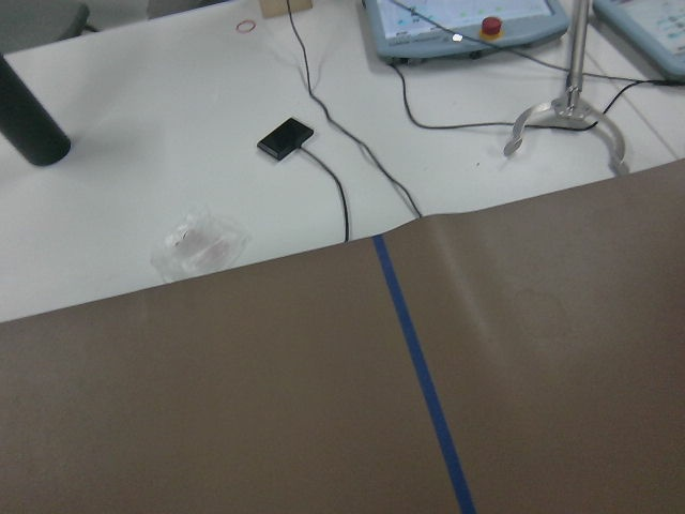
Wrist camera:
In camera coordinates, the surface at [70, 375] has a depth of 17 inches.
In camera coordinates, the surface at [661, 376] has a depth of 15 inches.
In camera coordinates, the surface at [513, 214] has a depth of 18 inches.
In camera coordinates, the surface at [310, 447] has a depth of 15 inches.
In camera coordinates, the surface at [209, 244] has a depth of 23 inches.
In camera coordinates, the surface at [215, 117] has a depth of 28 inches.
